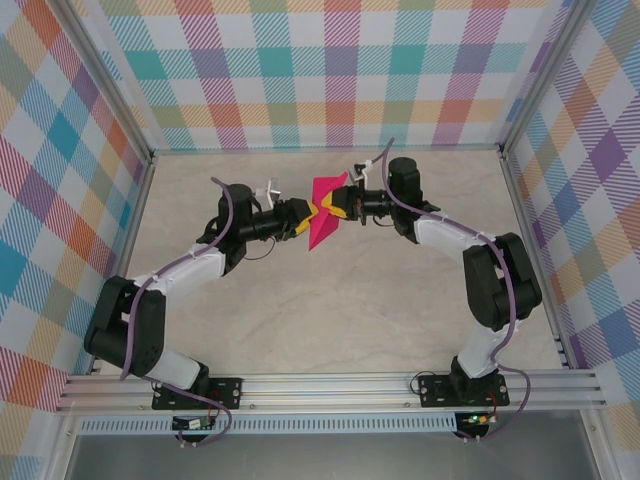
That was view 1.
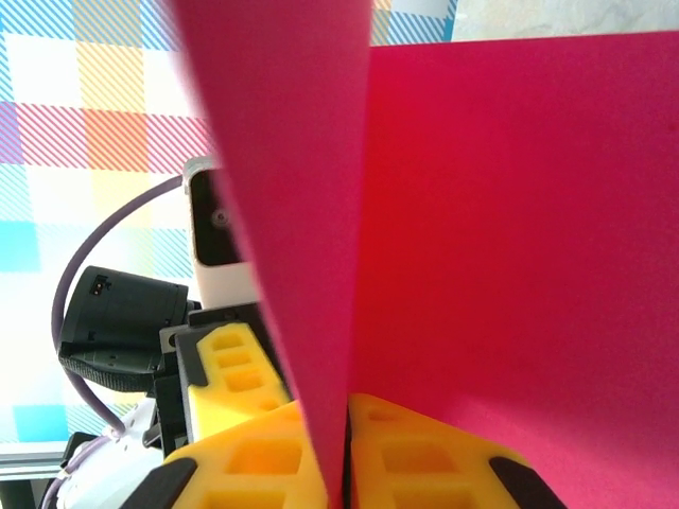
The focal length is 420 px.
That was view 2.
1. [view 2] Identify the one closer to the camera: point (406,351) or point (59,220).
point (406,351)
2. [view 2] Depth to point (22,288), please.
24.7 inches
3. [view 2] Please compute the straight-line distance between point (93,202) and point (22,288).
6.9 inches
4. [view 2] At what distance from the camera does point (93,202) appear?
24.1 inches
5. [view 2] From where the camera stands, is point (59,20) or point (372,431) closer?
point (372,431)
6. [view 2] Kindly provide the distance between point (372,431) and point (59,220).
26.9 inches
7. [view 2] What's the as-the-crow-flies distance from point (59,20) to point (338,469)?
27.2 inches
